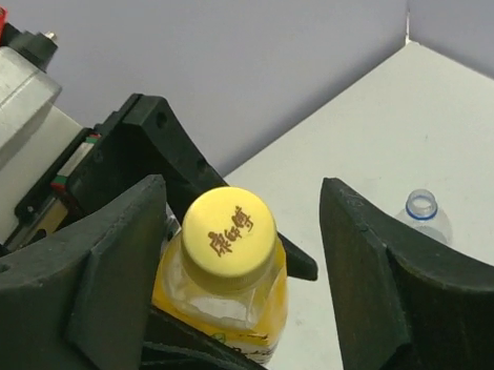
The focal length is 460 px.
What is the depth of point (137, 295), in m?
0.110
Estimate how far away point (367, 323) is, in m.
0.086
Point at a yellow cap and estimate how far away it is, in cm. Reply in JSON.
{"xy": [229, 233], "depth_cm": 13.8}
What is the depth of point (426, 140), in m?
0.789
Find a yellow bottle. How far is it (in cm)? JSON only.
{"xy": [221, 284], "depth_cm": 13.6}
